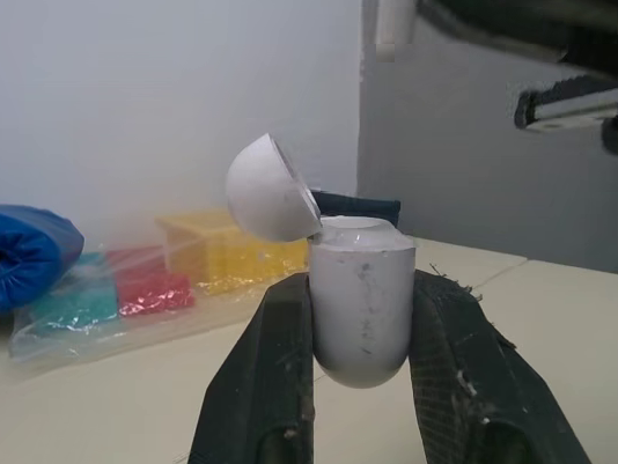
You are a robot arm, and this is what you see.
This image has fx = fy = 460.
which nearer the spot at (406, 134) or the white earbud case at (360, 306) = the white earbud case at (360, 306)
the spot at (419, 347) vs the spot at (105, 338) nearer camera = the spot at (419, 347)
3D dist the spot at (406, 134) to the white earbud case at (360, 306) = 81.0 centimetres
